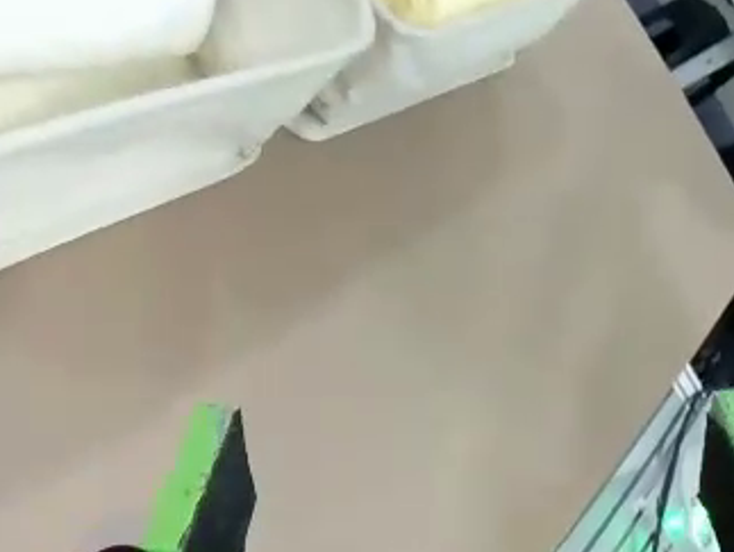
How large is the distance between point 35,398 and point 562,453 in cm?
36.5

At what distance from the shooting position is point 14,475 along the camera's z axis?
1.144ft

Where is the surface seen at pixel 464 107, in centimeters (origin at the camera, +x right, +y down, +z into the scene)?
(7.7, -13.4, 64.5)

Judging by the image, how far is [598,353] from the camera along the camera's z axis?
63.8 centimetres

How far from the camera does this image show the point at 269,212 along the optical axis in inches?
19.34

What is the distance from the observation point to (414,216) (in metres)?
0.563

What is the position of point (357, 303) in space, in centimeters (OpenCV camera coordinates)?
(-0.6, 1.7, 50.9)

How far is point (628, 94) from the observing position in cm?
82.6

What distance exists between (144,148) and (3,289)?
0.326 feet

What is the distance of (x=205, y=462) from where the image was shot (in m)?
0.130

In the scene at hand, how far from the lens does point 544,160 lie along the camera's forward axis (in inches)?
26.94

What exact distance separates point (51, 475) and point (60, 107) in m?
0.194

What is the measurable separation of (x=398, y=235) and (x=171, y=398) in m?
0.204

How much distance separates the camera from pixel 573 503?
560 mm

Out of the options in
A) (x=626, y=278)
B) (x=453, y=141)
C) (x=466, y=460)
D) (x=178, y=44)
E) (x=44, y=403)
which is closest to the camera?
(x=44, y=403)

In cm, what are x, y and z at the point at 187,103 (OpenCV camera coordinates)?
(-7.4, -6.8, 32.4)

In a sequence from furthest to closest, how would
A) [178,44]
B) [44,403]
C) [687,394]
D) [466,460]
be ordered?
[687,394]
[466,460]
[178,44]
[44,403]

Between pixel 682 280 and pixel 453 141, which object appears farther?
pixel 682 280

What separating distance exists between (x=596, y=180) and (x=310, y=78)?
0.418m

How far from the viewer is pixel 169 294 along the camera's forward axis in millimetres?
431

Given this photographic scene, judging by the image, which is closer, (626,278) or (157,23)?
(157,23)

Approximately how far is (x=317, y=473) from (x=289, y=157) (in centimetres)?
19.6

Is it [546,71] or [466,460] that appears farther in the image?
[546,71]
